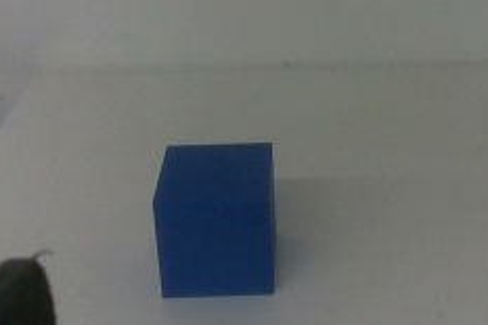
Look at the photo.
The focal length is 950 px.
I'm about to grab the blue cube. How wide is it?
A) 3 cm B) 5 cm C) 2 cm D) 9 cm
B) 5 cm

